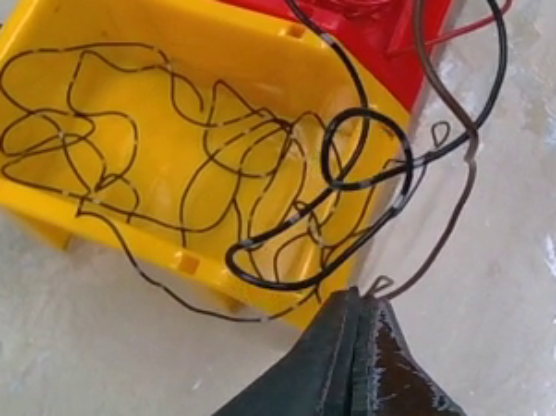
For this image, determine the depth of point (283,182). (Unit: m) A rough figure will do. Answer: 0.37 metres
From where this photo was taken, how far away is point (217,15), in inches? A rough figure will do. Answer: 13 inches
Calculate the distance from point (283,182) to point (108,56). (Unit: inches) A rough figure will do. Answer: 4 inches
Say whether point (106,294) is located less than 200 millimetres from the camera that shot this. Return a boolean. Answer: false
